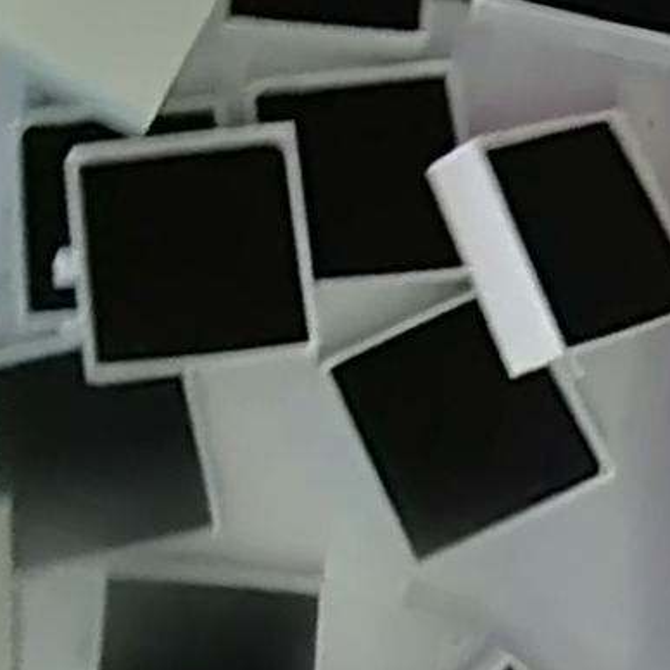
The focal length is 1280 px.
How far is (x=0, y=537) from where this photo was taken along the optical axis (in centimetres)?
49.0

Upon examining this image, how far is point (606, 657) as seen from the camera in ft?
1.77

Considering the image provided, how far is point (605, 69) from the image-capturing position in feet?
1.76

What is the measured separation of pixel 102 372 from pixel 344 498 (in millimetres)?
111

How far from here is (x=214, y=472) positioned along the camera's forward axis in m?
0.51

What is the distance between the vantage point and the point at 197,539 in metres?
0.51

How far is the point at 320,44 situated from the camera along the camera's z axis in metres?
0.53

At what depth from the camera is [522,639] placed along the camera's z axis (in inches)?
21.19

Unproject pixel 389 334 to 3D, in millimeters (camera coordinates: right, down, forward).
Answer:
(21, -1, 518)

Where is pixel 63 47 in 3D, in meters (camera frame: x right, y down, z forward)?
(-0.108, -0.114, 0.491)

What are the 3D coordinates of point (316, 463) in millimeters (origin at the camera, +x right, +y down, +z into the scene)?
(-8, 50, 518)

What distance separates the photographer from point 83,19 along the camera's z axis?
1.609ft

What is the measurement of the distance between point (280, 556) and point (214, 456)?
49mm

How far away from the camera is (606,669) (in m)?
0.54
